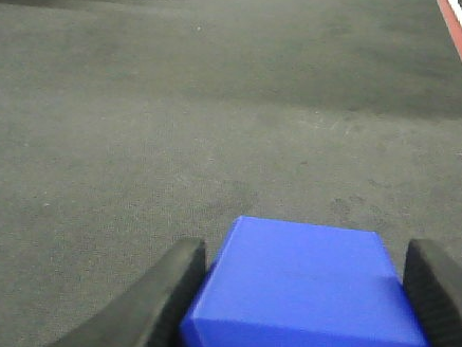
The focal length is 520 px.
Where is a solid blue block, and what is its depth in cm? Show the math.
Position in the image: (300, 327)
Edge pixels: (185, 317), (413, 317)
Span in pixels = 413 - 185 = 228 px
Actual span ≈ 4.2 cm
Depth = focal length * actual span / span in pixels = 520 * 4.2 / 228 = 9.6 cm
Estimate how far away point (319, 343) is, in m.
0.088
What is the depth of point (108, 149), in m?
0.570
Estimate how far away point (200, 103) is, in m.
0.675
